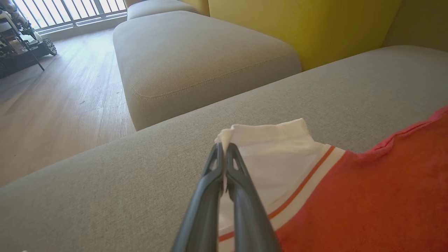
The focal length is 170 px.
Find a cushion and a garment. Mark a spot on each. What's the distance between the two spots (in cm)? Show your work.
Cushion: pixel (195, 60), depth ≈ 49.3 cm
Garment: pixel (366, 203), depth ≈ 15.1 cm
Gap across the image ≈ 32.6 cm
Depth gap = 49.3 − 15.1 = 34.2 cm
Straight-line distance = √(gap across the image² + depth gap²) = √(32.6² + 34.2²) = 47.2 cm
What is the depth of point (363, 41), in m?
0.518
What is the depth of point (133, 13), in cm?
140.1
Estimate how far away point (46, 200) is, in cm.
19.5
